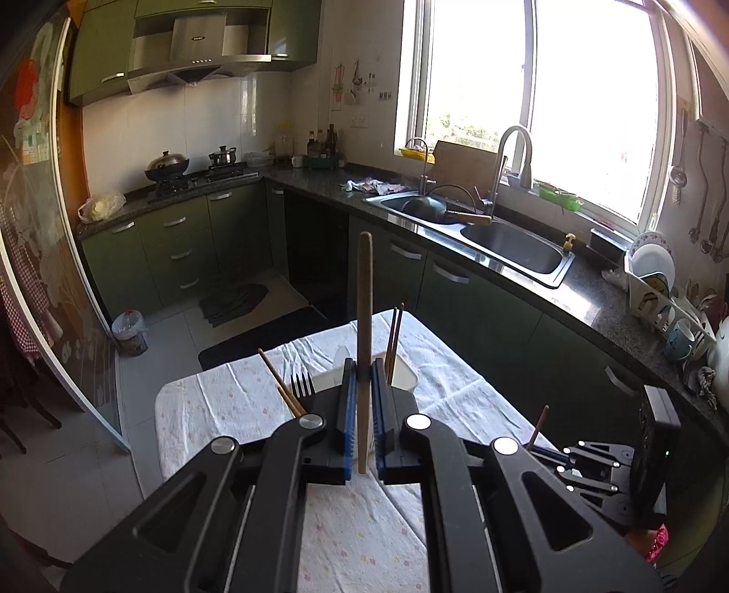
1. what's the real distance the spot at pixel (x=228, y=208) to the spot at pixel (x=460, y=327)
Roughly 1.51 m in a straight line.
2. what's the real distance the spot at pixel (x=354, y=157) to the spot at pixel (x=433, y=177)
Roughly 0.70 m in a straight line.
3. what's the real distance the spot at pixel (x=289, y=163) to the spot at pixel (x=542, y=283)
Roughly 2.03 m in a straight line.
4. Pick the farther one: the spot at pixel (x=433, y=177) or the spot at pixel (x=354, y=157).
That's the spot at pixel (x=354, y=157).
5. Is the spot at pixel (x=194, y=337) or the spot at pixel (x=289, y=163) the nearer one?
Closer: the spot at pixel (x=194, y=337)
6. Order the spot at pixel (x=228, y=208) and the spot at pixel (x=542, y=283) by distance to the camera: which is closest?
The spot at pixel (x=542, y=283).
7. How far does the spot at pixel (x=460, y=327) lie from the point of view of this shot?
Somewhere near 0.86 m.
